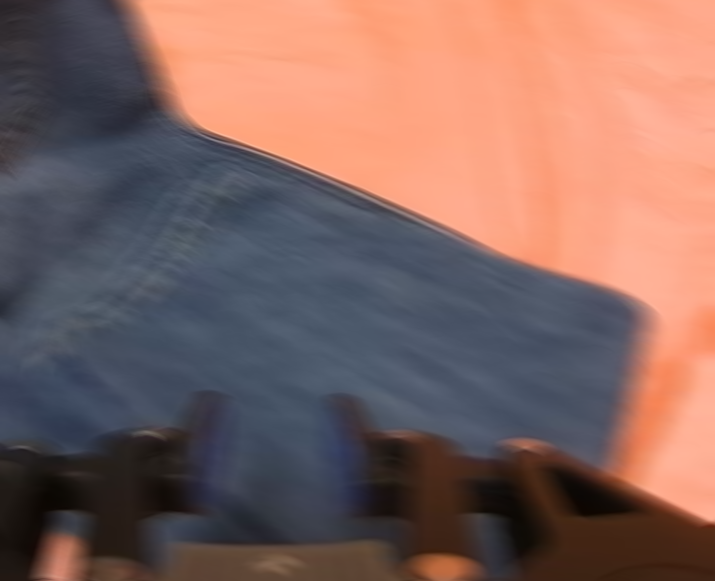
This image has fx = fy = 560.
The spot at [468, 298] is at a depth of 28.5 cm.
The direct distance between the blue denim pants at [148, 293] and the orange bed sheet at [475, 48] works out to 36.5 cm.
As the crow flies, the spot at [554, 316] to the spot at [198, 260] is 19.3 cm.
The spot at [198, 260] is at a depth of 30.6 cm.
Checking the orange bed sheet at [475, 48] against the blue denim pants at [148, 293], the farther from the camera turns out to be the orange bed sheet.
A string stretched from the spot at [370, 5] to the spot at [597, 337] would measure 41.2 cm.
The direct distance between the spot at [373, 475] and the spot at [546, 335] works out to 20.1 cm.
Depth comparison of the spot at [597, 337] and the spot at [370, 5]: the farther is the spot at [370, 5].
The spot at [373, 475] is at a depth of 9.4 cm.
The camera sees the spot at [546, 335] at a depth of 27.3 cm.
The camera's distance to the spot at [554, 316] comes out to 28.0 cm.
